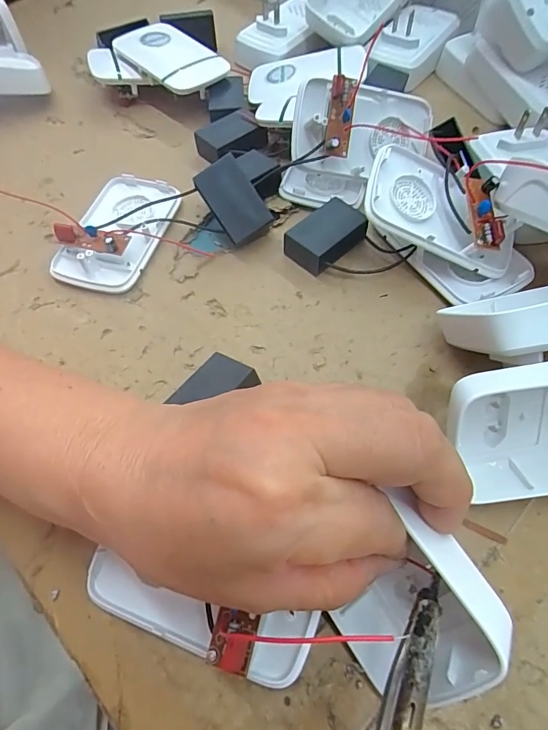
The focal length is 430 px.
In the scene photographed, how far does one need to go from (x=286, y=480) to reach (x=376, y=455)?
0.027 m

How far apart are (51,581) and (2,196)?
0.272 meters

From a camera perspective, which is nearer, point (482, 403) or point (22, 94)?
point (482, 403)

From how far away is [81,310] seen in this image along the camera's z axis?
0.264 metres

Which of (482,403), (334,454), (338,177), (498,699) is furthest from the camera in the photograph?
(338,177)

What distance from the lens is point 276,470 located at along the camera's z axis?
0.114 metres

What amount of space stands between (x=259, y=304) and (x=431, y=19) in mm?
316

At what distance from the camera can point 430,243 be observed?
0.789ft

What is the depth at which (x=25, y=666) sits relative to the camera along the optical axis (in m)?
0.258

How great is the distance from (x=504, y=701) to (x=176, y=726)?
0.412 ft

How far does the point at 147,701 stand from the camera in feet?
0.550

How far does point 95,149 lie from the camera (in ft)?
1.152

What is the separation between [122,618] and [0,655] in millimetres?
140

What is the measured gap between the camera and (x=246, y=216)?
0.872 feet

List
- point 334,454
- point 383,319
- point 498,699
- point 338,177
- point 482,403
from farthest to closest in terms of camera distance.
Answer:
point 338,177 → point 383,319 → point 482,403 → point 498,699 → point 334,454

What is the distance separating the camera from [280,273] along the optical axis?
0.270m

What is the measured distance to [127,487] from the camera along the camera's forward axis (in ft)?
0.455

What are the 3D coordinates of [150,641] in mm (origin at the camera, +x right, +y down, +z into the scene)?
(-51, 113, 177)

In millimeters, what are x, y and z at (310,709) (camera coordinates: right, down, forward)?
(14, 132, 166)

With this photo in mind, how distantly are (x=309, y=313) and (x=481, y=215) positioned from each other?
4.29 inches

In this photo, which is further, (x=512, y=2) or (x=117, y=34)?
(x=117, y=34)

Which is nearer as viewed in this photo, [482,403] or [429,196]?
[482,403]

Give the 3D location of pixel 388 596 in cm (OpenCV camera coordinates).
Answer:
(4.8, 9.6, 18.0)
